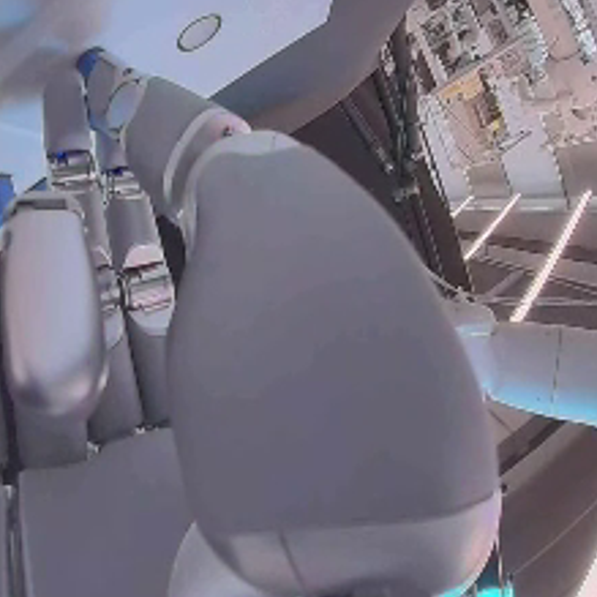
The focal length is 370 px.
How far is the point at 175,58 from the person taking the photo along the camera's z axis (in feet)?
0.473

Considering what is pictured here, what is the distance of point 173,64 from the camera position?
0.147 meters

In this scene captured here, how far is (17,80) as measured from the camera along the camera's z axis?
88 millimetres

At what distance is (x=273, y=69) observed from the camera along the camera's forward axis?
10.34 inches

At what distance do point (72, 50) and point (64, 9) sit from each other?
0.72 inches

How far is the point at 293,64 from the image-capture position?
276 mm

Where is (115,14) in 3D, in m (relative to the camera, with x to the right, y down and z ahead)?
(-0.057, -0.073, 0.092)

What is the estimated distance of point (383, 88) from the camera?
0.699 m

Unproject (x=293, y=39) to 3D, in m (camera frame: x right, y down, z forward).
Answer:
(0.001, -0.139, 0.225)

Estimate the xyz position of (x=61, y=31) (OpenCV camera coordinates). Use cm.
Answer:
(-7.1, -6.4, 8.2)

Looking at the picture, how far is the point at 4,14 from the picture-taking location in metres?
0.063

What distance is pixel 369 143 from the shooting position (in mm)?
690

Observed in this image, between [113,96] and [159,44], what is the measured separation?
47 millimetres

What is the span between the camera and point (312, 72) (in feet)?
1.104
